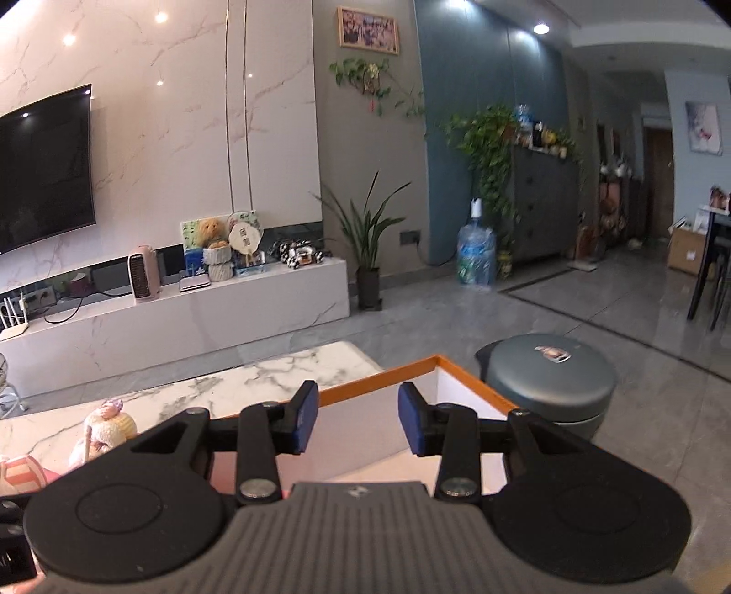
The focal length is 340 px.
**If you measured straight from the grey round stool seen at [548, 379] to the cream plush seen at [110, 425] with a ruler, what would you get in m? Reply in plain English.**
Straight-line distance, the grey round stool seen at [548, 379] to the cream plush seen at [110, 425]: 0.59 m.

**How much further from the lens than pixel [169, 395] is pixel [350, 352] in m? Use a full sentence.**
Relative to the camera, pixel [350, 352] is deeper than pixel [169, 395] by 0.12 m.

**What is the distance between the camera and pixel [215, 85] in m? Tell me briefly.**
The distance between the lens and pixel [215, 85] is 1.34 m.

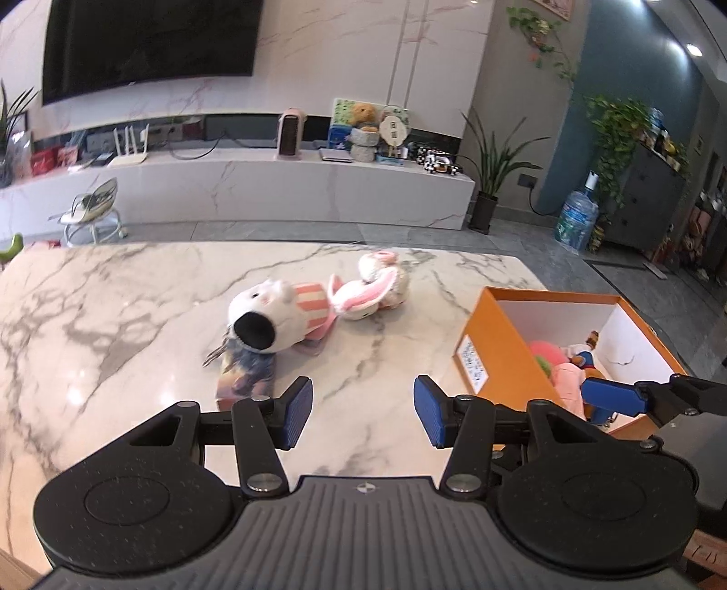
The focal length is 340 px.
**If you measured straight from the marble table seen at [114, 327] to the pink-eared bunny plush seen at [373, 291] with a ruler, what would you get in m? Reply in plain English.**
Straight-line distance, the marble table seen at [114, 327] to the pink-eared bunny plush seen at [373, 291]: 0.35 m.

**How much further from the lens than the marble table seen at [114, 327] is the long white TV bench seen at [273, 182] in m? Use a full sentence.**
Relative to the camera, the long white TV bench seen at [273, 182] is deeper than the marble table seen at [114, 327] by 1.07 m.

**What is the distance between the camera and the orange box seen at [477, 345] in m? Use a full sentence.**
The distance between the lens and the orange box seen at [477, 345] is 0.38 m.

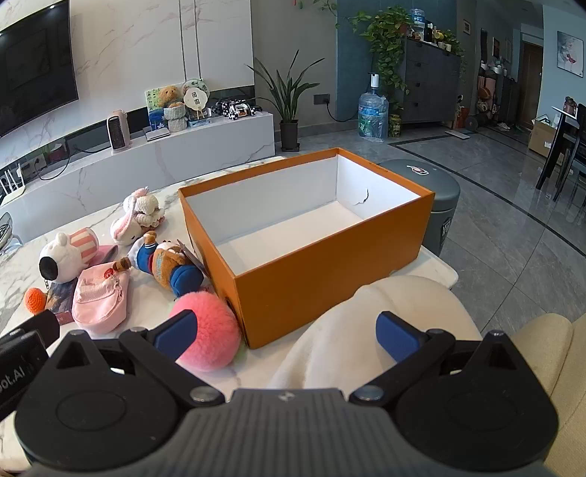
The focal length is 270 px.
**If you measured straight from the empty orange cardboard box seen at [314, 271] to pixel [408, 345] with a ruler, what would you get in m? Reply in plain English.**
Straight-line distance, the empty orange cardboard box seen at [314, 271] to pixel [408, 345]: 0.19 m.

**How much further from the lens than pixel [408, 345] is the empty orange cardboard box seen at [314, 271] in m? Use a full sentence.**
Relative to the camera, the empty orange cardboard box seen at [314, 271] is deeper than pixel [408, 345] by 0.19 m.

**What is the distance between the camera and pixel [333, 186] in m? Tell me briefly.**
The distance between the lens and pixel [333, 186] is 0.53 m.

